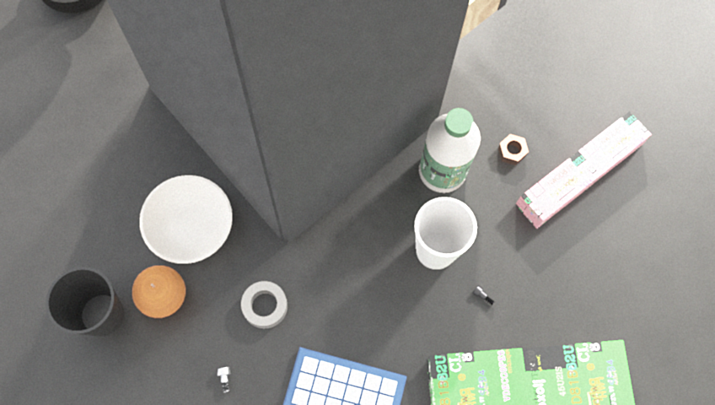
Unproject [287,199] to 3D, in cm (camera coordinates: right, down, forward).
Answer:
(-7.4, -0.3, 89.1)

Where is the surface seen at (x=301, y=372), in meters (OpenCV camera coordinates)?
(-0.065, 0.198, 0.972)

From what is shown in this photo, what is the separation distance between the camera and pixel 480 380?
960 millimetres

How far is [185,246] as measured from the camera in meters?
1.03

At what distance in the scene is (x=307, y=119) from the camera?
74.6 cm

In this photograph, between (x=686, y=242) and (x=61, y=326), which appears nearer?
(x=61, y=326)

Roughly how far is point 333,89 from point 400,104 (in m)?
0.19

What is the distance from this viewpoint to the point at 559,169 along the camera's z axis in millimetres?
1033

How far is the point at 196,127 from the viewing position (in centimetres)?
98.0

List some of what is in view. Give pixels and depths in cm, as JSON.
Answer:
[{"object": "cup", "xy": [443, 231], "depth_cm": 102.8}, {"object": "box", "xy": [583, 170], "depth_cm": 103.4}]

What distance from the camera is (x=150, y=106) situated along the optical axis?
1087mm

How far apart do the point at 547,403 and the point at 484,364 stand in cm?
8.3

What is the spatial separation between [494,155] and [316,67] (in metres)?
0.46

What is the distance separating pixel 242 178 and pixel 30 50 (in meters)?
0.38

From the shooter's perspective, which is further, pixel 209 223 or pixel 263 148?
pixel 209 223

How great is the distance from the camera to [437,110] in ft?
3.41

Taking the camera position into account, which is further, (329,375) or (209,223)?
(209,223)

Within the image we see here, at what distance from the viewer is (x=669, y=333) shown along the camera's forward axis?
1.01m
